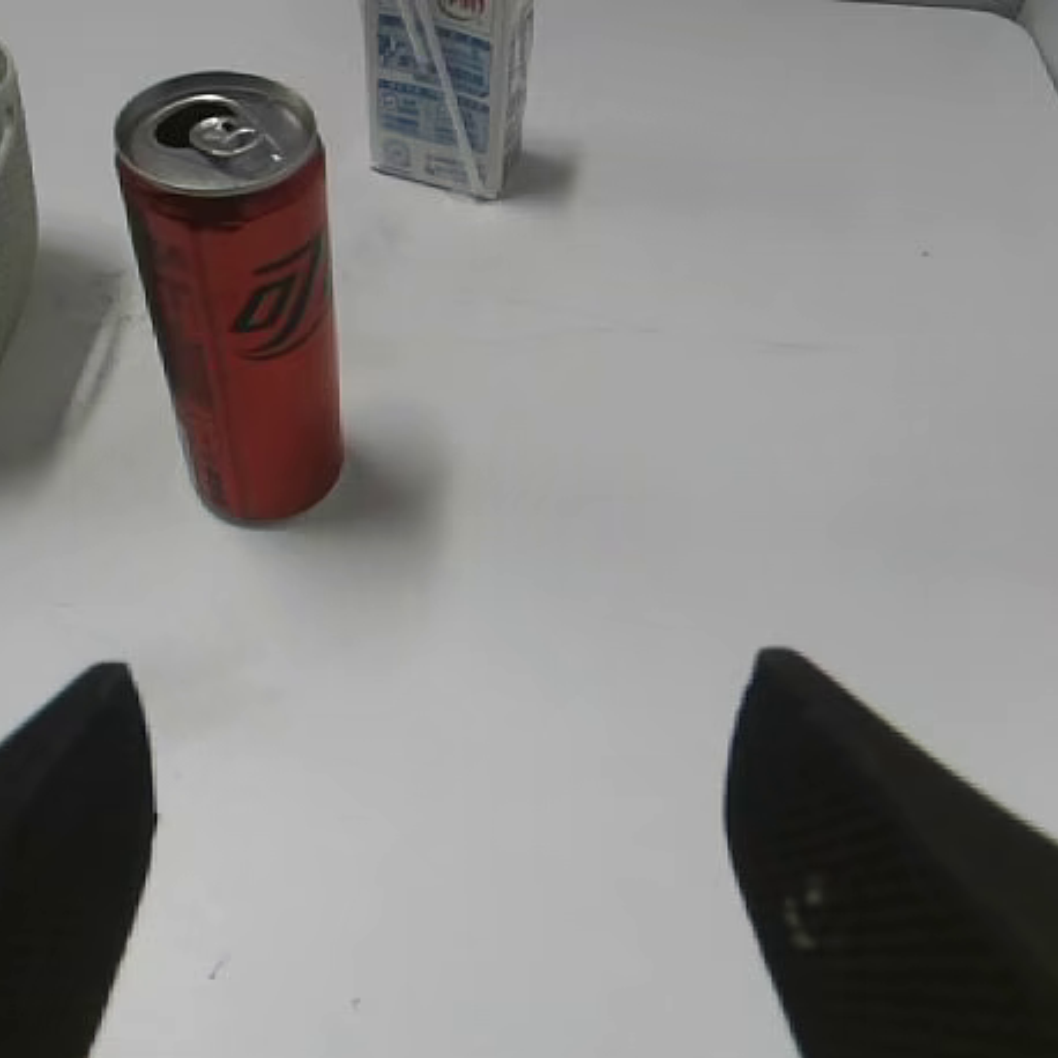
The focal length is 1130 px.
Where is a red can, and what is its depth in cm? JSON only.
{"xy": [218, 151], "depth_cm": 28.7}
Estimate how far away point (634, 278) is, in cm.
45.6
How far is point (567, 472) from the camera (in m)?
0.391
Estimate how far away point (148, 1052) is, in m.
0.275
